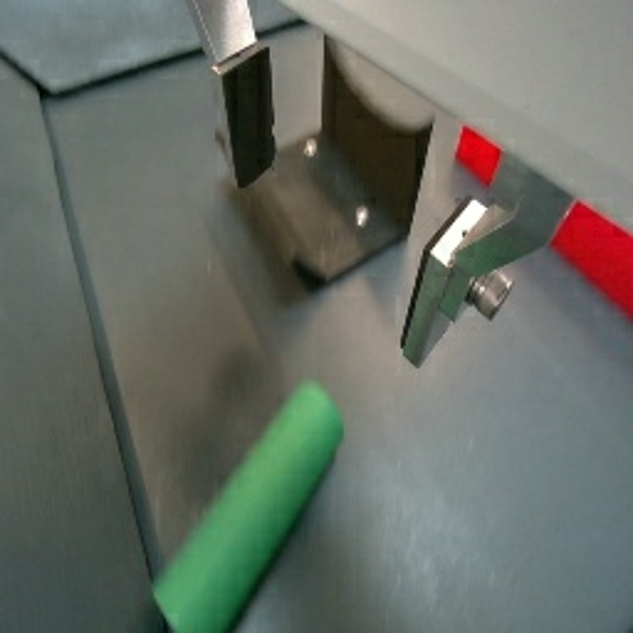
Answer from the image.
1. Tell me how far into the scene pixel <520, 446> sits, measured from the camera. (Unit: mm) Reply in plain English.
I'd estimate 219 millimetres.
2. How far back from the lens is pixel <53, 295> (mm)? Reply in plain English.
About 237 millimetres from the camera.
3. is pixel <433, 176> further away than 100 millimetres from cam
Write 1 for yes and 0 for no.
1
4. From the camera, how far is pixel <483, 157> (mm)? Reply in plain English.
Roughly 321 millimetres.
